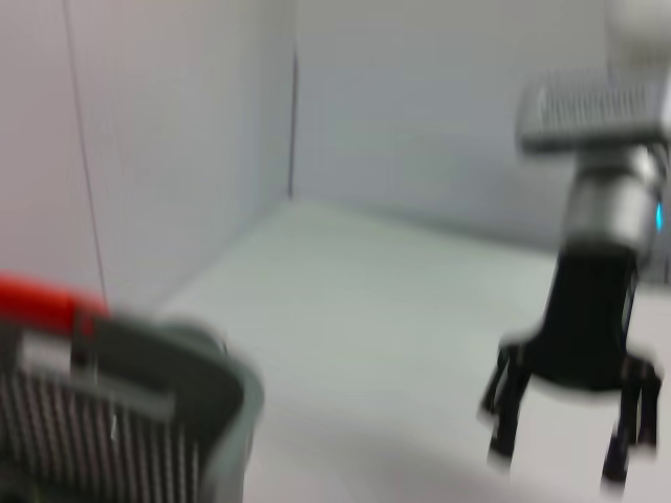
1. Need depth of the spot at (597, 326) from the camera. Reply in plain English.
Seen from the camera, the spot at (597, 326) lies at a depth of 396 mm.
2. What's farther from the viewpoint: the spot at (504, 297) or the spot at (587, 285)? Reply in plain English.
Of the spot at (504, 297) and the spot at (587, 285), the one with the larger depth is the spot at (504, 297).
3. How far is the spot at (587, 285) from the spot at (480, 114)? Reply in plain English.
Straight-line distance, the spot at (587, 285) to the spot at (480, 114): 409 mm.
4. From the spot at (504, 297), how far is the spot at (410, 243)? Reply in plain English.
Measured point to point, the spot at (504, 297) and the spot at (410, 243) are 145 mm apart.
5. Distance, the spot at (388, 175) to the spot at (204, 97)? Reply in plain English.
The direct distance between the spot at (388, 175) and the spot at (204, 97) works out to 293 mm.
